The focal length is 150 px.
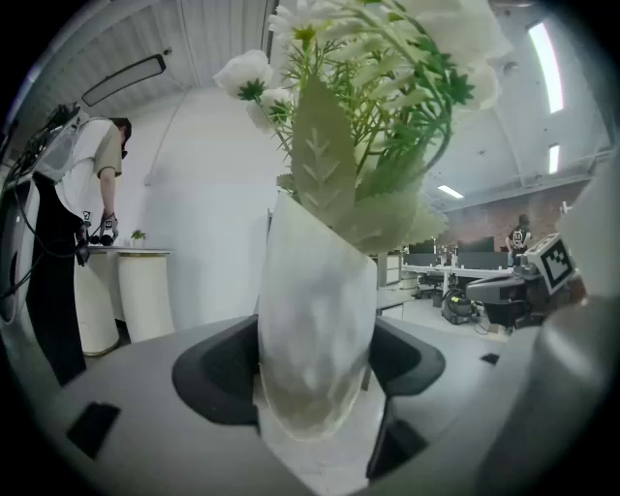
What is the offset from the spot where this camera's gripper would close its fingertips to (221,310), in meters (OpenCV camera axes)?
(-0.652, 0.403, 0.794)

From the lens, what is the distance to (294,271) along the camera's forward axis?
6.0cm

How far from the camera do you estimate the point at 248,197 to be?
989 mm

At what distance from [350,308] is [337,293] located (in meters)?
0.010

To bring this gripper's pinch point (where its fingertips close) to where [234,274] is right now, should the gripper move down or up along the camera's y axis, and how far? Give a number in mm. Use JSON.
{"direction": "down", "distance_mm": 141}

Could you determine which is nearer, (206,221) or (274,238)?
(274,238)

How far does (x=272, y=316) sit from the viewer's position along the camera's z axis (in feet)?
0.201

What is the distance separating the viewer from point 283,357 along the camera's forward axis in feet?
0.196

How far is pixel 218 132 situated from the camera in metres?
0.917

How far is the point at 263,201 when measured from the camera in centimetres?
101.9

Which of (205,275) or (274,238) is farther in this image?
(205,275)

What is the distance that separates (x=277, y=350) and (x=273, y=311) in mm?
20

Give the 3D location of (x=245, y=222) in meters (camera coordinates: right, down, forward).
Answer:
(-0.467, -0.176, 0.980)

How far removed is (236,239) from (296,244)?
103.7cm

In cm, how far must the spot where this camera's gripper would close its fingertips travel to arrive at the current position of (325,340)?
5.4

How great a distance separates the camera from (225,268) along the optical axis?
92.8cm

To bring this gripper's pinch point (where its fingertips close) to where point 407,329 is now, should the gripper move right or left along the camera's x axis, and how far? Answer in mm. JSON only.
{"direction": "right", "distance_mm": 39}

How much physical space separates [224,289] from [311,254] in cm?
109.5

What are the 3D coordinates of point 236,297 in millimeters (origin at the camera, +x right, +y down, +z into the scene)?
(-529, 363, 943)

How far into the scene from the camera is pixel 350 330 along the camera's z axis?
61 millimetres

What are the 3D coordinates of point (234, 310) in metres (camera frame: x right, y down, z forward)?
(-0.548, 0.457, 0.933)

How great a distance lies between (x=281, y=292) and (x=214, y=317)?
3.869 feet

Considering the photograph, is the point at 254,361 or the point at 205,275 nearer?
the point at 254,361

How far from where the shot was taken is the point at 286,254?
0.200 ft

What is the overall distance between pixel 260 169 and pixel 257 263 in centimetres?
72.4
